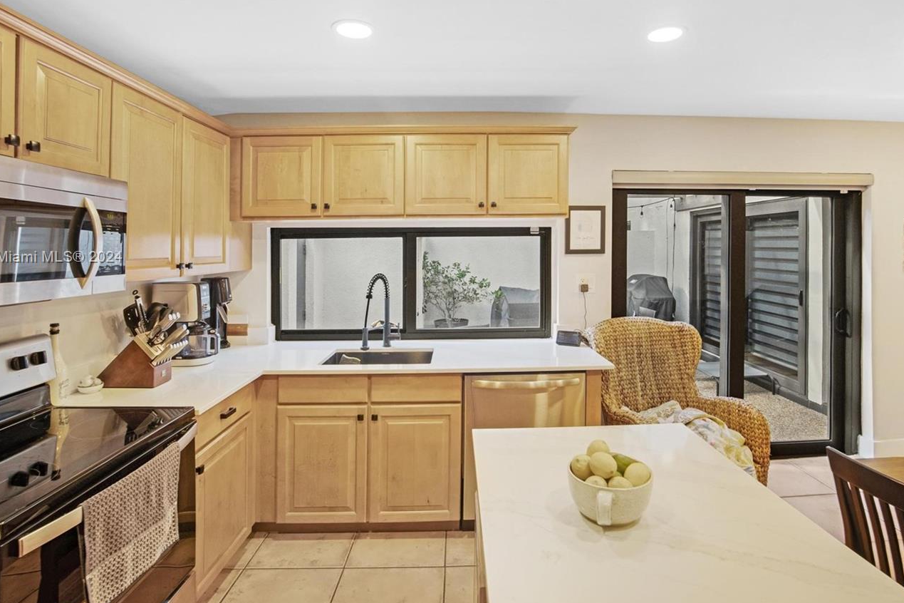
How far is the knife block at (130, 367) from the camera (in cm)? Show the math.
Endpoints: (98, 375), (171, 375)
Physical size ≈ 33.4 cm
Apparent size = 171 − 98 = 73 px
Focal length ≈ 460 px
Distance from the camera = focal length × physical size / apparent size = 460 × 33.4 / 73 = 210.5 cm
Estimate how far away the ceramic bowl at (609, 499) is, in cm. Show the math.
Endpoints: (569, 488), (650, 497)
Physical size ≈ 18.4 cm
Apparent size = √((650 − 569)² + (497 − 488)²) = 81 px
Distance from the camera = focal length × physical size / apparent size = 460 × 18.4 / 81 = 104.5 cm
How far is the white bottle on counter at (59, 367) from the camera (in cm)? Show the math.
Endpoints: (54, 322), (61, 401)
Physical size ≈ 32.3 cm
Apparent size = √((61 − 54)² + (401 − 322)²) = 79 px
Distance from the camera = focal length × physical size / apparent size = 460 × 32.3 / 79 = 188.1 cm
